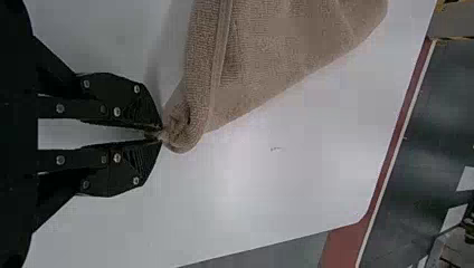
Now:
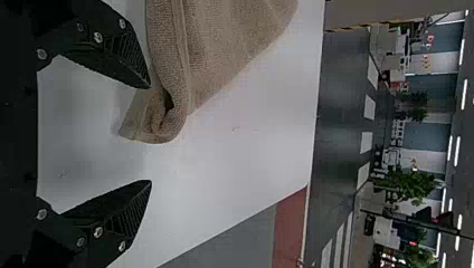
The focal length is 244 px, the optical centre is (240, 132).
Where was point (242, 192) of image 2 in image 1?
[270, 218]
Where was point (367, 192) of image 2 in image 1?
[454, 239]
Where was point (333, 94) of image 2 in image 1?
[433, 114]
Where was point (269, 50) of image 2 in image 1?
[339, 64]
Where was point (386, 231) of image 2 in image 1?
out of view
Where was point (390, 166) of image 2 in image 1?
out of view
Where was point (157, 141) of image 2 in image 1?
[172, 153]
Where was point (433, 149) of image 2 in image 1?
out of view
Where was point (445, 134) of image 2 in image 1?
out of view
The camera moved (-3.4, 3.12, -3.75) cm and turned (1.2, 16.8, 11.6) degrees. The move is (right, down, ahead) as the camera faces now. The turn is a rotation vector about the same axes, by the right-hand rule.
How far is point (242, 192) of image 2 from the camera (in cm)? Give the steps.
Match in image 1: (270, 218)
Lens distortion: small
With the camera's turn undone = (270, 218) rotated by (-1.2, -16.8, -11.6) degrees = (216, 223)
Disparity in y = 223 − 192 = 31 px
Pixels from centre = 223 − 132 = 91 px
Depth = (focal length × move down − pixels from centre × move ahead) ÷ disparity = (244 × 3.12 − 91 × (-3.75)) ÷ 31 = (761.28 − (-341.25)) ÷ 31 = 1102.53 ÷ 31 = 35.6 cm
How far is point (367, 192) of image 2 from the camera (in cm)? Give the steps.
Match in image 1: (454, 239)
Lens distortion: small
With the camera's turn undone = (454, 239) rotated by (-1.2, -16.8, -11.6) degrees = (366, 194)
Disparity in y = 194 − 192 = 2 px, too small to triangulate
Depth by eye ≈ 691.8 cm
